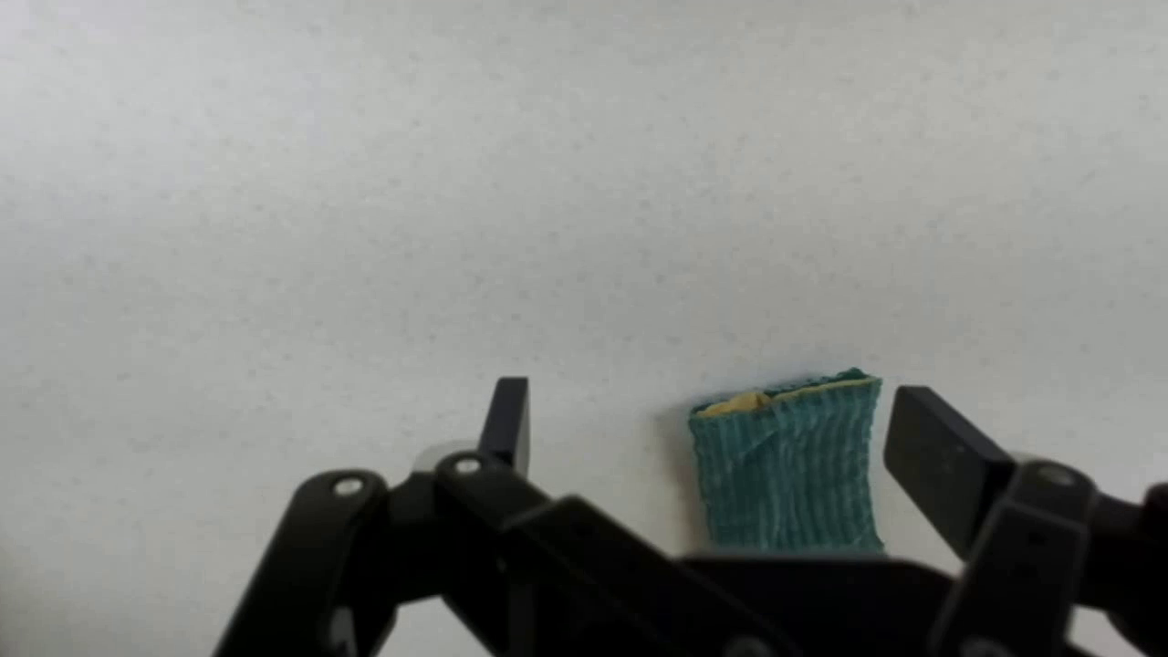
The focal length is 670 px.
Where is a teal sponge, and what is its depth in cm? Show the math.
Position in the image: (785, 436)
Opposite edges: (697, 463), (867, 460)
Apparent size = √((867 − 697)² + (463 − 460)²) = 170 px
Real size ≈ 7.4 cm
Depth = focal length × real size ÷ apparent size = 670 × 7.4 ÷ 170 = 29.2 cm
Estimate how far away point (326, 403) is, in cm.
30.1
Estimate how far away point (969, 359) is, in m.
0.30
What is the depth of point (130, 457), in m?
0.31
